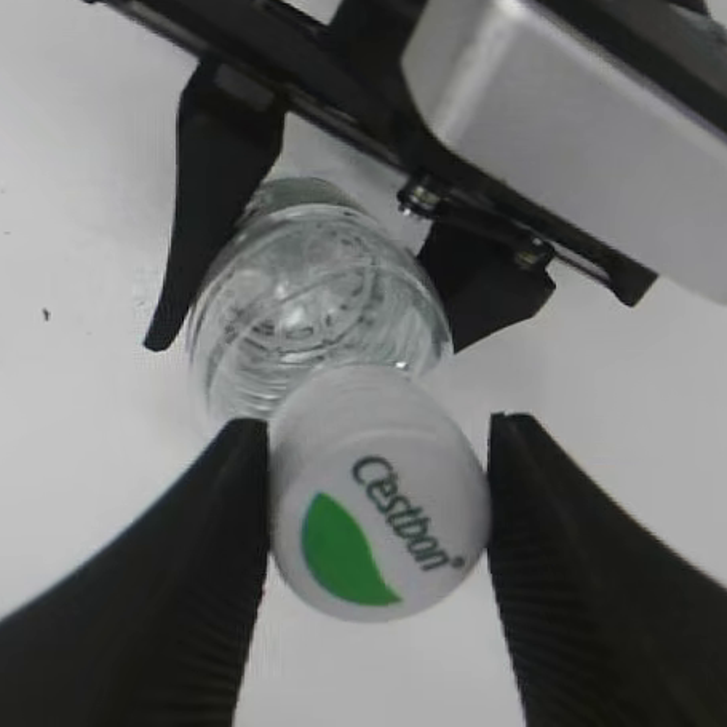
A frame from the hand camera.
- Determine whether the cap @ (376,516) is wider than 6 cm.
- no
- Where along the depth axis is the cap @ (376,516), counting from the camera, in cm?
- approx. 10.2 cm
